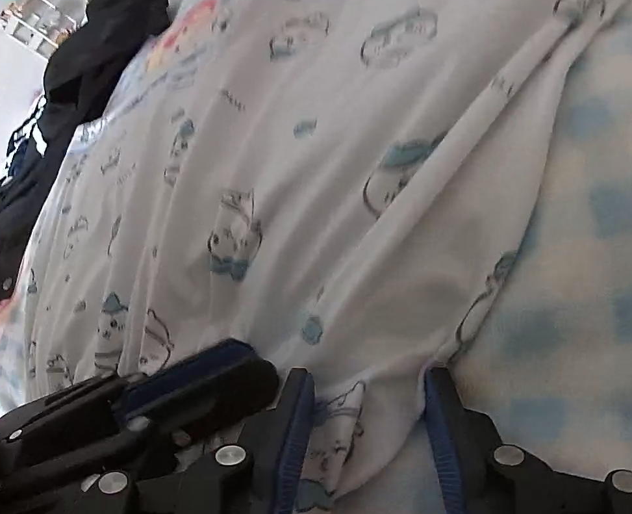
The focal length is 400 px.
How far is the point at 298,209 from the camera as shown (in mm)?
142

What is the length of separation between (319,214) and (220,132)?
0.315ft

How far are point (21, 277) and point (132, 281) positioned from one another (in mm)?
262

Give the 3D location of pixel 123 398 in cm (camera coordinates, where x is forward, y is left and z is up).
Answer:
(12.7, 7.1, -5.0)

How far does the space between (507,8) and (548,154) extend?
0.08m

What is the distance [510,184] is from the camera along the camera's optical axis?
9.8 cm

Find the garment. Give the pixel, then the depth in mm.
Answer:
[333, 147], 144 mm

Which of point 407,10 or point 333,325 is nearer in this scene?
point 333,325

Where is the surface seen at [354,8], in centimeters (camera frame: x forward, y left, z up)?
(19.1, -1.7, 14.0)

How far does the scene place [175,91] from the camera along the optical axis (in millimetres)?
264

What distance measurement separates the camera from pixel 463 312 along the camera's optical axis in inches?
3.72

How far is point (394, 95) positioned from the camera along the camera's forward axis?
0.14 meters

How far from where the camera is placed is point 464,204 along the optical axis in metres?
0.10

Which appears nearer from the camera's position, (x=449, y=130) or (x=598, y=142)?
(x=598, y=142)

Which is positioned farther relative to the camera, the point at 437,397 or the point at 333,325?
the point at 333,325

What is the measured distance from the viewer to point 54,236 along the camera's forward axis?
1.003 ft

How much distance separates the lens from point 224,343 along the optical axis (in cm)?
13.2

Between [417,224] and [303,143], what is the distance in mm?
67
